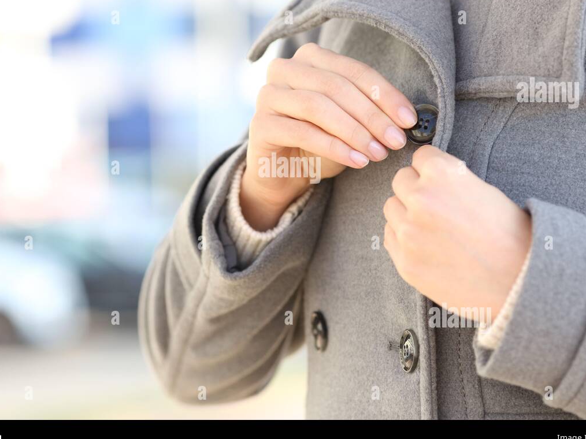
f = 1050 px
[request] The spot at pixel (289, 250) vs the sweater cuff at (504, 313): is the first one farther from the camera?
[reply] yes
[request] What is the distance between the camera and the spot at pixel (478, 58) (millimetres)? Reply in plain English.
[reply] It's roughly 693 millimeters from the lens.
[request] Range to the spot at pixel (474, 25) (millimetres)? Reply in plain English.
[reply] The spot at pixel (474, 25) sits about 707 millimeters away.
